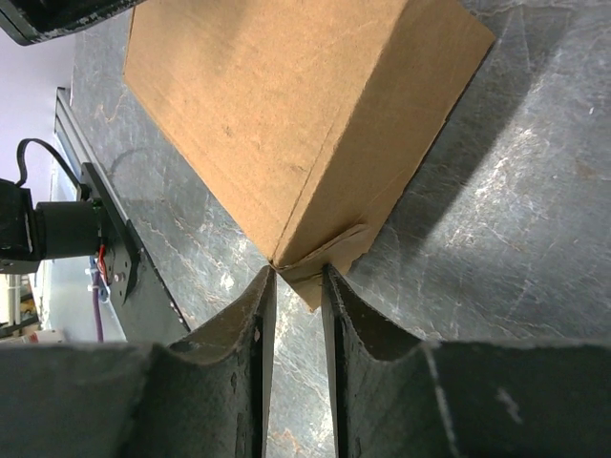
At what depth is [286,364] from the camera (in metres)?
0.212

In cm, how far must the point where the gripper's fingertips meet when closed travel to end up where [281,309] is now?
6.9

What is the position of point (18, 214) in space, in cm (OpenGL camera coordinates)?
(-27.3, 1.5, -35.3)

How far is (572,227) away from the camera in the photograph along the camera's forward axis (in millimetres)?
109

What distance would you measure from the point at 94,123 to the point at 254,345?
48.2 centimetres

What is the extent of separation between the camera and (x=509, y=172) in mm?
121

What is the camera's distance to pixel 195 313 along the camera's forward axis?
29.2cm

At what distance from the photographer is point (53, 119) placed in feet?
2.026

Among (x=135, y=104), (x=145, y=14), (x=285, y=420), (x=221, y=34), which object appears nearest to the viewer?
(x=221, y=34)

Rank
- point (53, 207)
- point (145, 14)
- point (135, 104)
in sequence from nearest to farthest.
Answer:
1. point (145, 14)
2. point (135, 104)
3. point (53, 207)

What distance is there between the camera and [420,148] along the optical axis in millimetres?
131

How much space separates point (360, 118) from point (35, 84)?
665mm

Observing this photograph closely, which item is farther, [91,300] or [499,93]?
[91,300]

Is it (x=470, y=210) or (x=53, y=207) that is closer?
(x=470, y=210)

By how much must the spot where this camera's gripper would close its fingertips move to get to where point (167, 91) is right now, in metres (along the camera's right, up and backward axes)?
(-0.062, 0.084, -0.027)

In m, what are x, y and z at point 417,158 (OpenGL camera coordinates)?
(0.041, 0.026, -0.135)

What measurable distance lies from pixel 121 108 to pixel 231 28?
299 millimetres

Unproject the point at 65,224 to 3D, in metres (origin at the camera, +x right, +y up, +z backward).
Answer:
(-0.247, 0.005, -0.384)

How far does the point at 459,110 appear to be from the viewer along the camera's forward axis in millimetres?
131

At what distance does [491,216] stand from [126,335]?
0.400 meters

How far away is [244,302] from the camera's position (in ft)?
0.341

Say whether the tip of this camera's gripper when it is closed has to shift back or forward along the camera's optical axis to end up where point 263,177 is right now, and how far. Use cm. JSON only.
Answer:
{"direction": "back", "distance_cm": 2.2}

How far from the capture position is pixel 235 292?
0.246 meters

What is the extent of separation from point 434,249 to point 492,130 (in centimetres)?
4.6

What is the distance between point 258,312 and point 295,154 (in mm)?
50

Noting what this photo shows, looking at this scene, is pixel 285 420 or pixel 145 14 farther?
pixel 285 420

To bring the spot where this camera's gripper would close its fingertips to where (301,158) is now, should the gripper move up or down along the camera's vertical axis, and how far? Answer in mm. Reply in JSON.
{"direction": "up", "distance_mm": 40}
